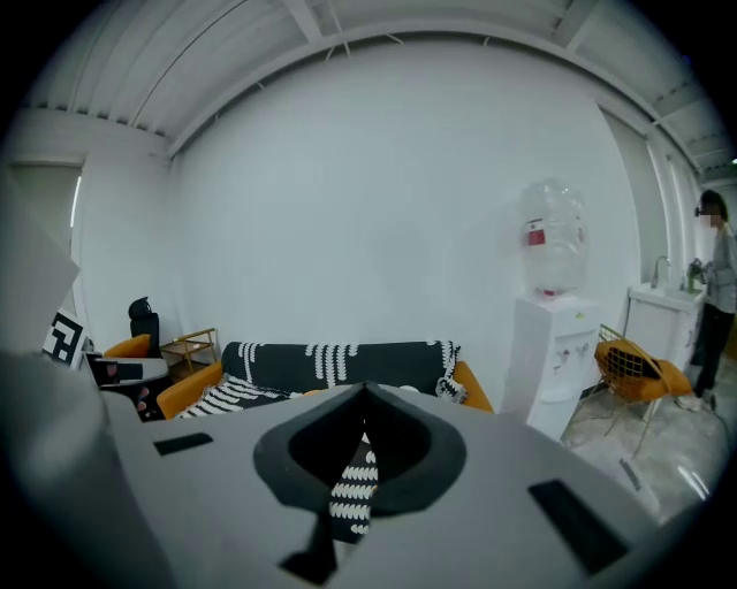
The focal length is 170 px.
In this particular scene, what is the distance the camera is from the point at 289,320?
3.140 feet

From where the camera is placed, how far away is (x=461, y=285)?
0.744m

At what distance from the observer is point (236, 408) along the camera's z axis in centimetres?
73.6

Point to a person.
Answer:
(715, 276)

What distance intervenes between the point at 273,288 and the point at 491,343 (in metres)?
1.224

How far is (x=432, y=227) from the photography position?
726 mm

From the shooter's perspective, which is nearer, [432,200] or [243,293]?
[432,200]

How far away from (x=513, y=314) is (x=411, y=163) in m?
0.875

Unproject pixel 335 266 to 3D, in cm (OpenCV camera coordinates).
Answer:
(-16.9, -16.1, 84.6)

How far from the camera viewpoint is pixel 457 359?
0.802 meters

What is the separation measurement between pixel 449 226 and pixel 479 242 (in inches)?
6.17

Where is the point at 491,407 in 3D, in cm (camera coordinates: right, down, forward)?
(41.3, 37.2, 46.1)

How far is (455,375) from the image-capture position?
70.0cm

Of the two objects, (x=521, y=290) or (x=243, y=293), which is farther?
(x=243, y=293)

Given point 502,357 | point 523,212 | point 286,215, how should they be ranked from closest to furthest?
point 523,212 < point 502,357 < point 286,215

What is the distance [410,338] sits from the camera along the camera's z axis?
834mm

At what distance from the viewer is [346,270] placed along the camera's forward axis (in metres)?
0.841

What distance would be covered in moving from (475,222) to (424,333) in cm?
57.2
